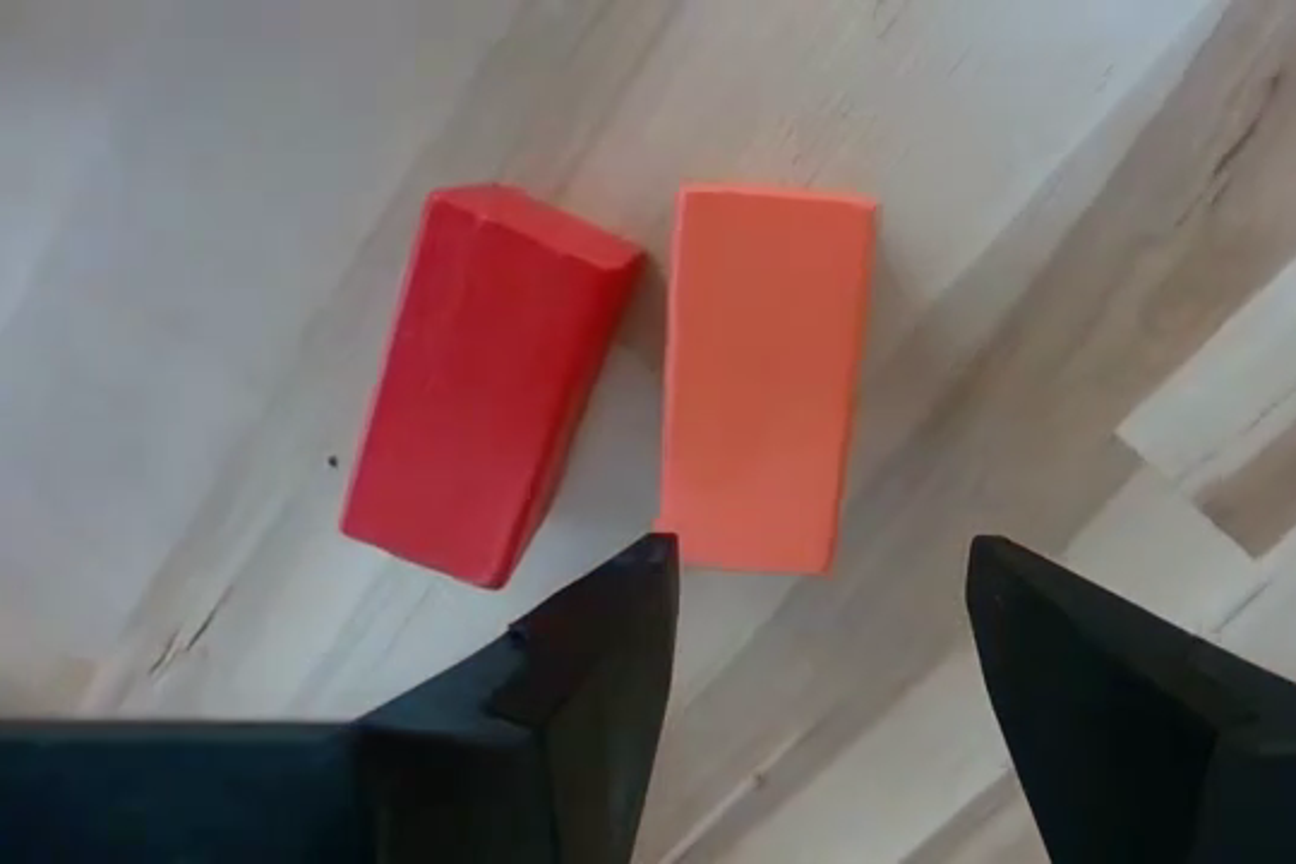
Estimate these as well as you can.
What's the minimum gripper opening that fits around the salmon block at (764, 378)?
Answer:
2.9 cm.
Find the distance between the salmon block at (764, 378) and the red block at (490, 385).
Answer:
4.0 cm.
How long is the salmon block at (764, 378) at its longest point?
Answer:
5.9 cm.
